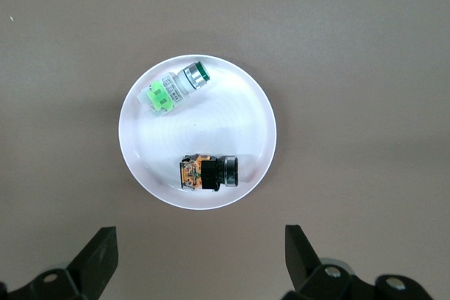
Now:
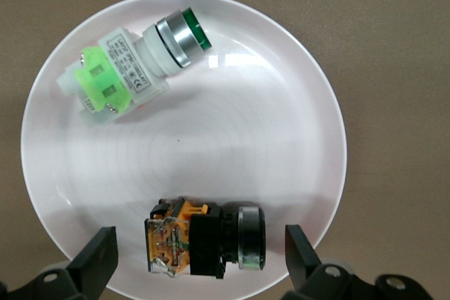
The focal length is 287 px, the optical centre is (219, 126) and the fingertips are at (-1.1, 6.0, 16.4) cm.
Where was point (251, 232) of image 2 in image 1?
[231, 168]
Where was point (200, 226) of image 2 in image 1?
[206, 165]
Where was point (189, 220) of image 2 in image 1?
[201, 162]
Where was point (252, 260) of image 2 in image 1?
[231, 181]
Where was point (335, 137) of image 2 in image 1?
[271, 121]
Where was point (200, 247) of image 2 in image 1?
[206, 175]
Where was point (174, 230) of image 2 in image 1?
[193, 167]
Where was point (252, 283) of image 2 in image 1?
[232, 194]
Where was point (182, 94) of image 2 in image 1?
[196, 101]
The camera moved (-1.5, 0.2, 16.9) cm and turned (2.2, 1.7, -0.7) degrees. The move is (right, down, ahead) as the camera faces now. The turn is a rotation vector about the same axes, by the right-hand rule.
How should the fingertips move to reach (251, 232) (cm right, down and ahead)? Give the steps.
Same point in image 1: (231, 168)
Lens distortion: small
With the camera's turn undone = (231, 168) rotated by (-2.2, -1.7, 0.7) degrees = (222, 179)
Disparity in y = 179 − 232 = -53 px
Pixels from centre = 179 − 126 = 53 px
Depth = (focal length × move down − pixels from centre × move ahead) ÷ disparity = (287 × 0.2 − 53 × 16.9) ÷ (-53) = (57.4 − 895.7) ÷ (-53) = -838.3 ÷ (-53) = 15.8 cm
Right of the camera = (x − centre x) × depth ÷ focal length = (251 − 219) × 15.8 ÷ 287 = 1.8 cm
Down from the camera = (y − centre y) × depth ÷ focal length = (232 − 126) × 15.8 ÷ 287 = 5.8 cm
From the fingertips = (right, down, depth) − fingertips = (1.8, 5.8, 15.8) − (-1.1, 6.0, 16.4) = (2.9, -0.2, -0.6) cm
Is that point where the fingertips would close? maybe
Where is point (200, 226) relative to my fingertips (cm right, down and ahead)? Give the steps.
Same point in image 1: (206, 165)
Lens distortion: small
With the camera's turn undone = (206, 165) rotated by (-2.2, -1.7, 0.7) degrees = (197, 176)
Disparity in y = 176 − 226 = -50 px
Pixels from centre = 176 − 126 = 50 px
Depth = (focal length × move down − pixels from centre × move ahead) ÷ disparity = (287 × 0.2 − 50 × 16.9) ÷ (-50) = (57.4 − 845) ÷ (-50) = -787.6 ÷ (-50) = 15.8 cm
Right of the camera = (x − centre x) × depth ÷ focal length = (200 − 219) × 15.8 ÷ 287 = -1.0 cm
Down from the camera = (y − centre y) × depth ÷ focal length = (226 − 126) × 15.8 ÷ 287 = 5.5 cm
From the fingertips = (right, down, depth) − fingertips = (-1.0, 5.5, 15.8) − (-1.1, 6.0, 16.4) = (0.1, -0.5, -0.6) cm
Is that point where the fingertips would close? yes
